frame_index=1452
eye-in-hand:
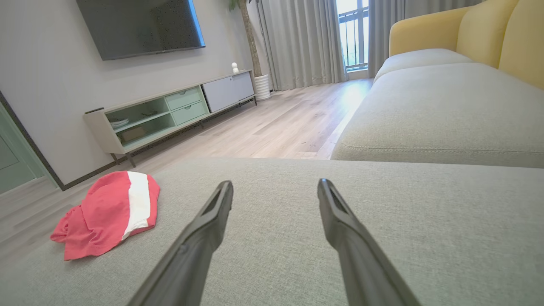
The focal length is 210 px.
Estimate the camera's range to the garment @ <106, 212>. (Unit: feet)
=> That's 1.1 feet.
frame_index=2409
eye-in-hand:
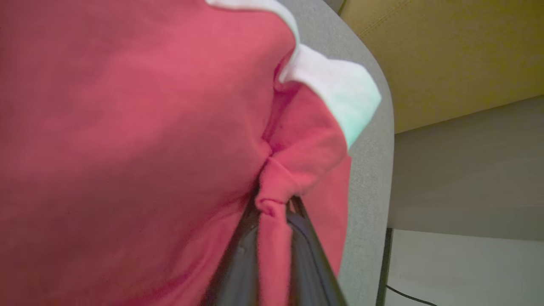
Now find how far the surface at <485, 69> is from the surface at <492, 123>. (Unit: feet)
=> About 0.4 feet apart.
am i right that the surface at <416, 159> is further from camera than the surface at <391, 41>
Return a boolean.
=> true
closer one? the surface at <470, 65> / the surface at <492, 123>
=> That's the surface at <470, 65>.
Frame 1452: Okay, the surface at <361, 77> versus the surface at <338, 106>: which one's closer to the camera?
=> The surface at <338, 106> is in front.
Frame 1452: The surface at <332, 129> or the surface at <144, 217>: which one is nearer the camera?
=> The surface at <144, 217> is closer.
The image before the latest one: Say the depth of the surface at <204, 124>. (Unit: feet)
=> Somewhere near 8.7 feet.
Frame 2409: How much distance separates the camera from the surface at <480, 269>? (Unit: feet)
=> It's roughly 1.6 feet from the lens.
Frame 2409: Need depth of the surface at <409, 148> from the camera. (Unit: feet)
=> Somewhere near 1.7 feet.
